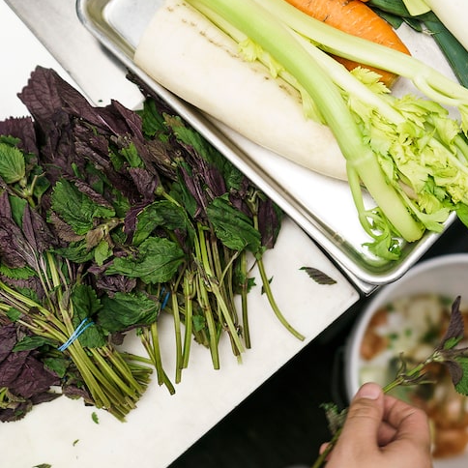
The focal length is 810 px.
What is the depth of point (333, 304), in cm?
82.0
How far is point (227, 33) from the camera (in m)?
0.79
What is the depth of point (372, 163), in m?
0.73
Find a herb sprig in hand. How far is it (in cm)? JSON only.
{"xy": [419, 375], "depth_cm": 82.9}
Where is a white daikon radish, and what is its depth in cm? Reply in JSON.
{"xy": [233, 87], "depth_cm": 77.0}
